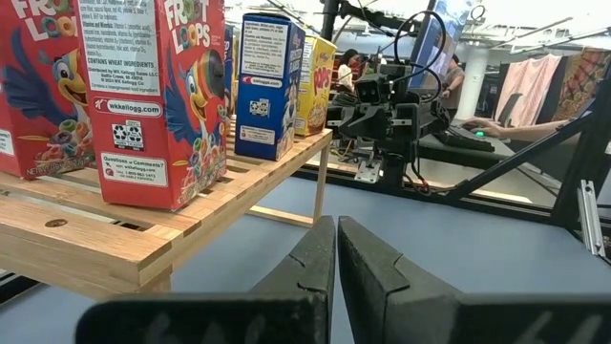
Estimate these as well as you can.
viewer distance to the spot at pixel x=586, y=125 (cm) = 58.7
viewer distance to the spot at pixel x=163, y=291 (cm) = 14.7
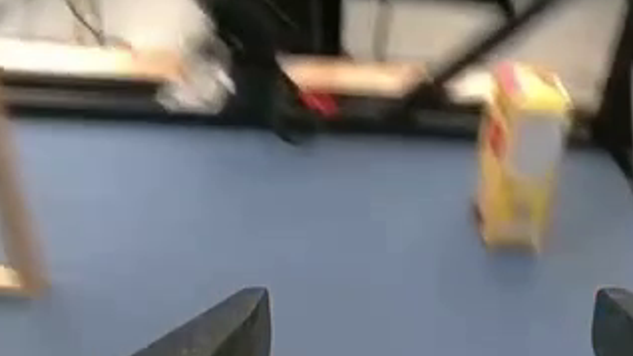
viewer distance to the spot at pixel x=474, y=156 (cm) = 62.2
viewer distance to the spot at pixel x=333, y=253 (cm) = 49.2
